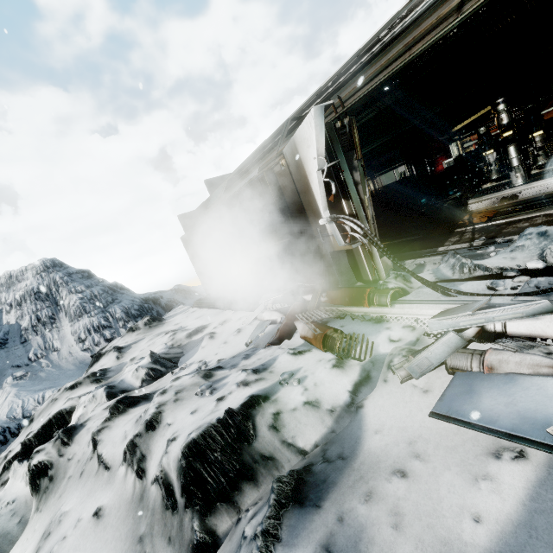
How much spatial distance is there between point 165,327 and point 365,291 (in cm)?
810

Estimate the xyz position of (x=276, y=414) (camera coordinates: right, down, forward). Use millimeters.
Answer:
(4, 1419, 2848)

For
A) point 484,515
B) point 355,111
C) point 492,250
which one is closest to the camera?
point 484,515

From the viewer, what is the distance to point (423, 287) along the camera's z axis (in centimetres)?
383

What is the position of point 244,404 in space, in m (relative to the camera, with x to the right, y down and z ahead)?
(-0.34, 1.34, 2.90)

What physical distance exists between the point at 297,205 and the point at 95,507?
531 centimetres

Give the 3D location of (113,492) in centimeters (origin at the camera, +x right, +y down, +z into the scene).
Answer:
(-177, 235, 300)

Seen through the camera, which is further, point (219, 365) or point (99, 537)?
point (219, 365)

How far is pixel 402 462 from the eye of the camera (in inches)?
79.9

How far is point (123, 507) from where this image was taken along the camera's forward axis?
2.78m

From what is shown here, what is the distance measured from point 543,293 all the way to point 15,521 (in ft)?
23.3

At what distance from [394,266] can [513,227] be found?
3.19 meters

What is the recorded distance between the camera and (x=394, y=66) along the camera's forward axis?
3.43 metres

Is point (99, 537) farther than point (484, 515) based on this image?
Yes

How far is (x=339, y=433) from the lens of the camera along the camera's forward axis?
262 centimetres

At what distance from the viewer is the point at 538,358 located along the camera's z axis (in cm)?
195

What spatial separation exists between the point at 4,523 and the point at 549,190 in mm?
12725

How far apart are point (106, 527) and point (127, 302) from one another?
11.9 m

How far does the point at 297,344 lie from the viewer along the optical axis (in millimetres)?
4176

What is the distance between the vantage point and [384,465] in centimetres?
207

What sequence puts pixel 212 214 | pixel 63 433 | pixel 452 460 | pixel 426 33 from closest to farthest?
pixel 452 460 → pixel 426 33 → pixel 63 433 → pixel 212 214

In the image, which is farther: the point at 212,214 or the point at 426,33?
the point at 212,214

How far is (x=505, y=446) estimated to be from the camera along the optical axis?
5.97ft
